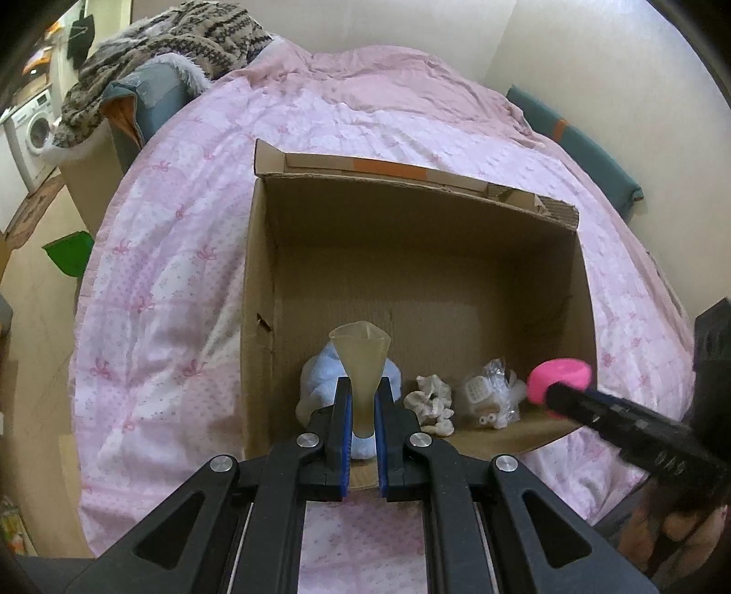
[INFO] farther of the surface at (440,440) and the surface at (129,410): surface at (129,410)
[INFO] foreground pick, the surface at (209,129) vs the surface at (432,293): surface at (432,293)
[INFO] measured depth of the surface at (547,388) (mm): 150
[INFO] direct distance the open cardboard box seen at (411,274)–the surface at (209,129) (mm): 406
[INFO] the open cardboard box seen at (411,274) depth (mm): 275
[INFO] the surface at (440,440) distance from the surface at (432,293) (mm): 210
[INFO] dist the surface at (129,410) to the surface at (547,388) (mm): 335
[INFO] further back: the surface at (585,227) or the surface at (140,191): surface at (585,227)
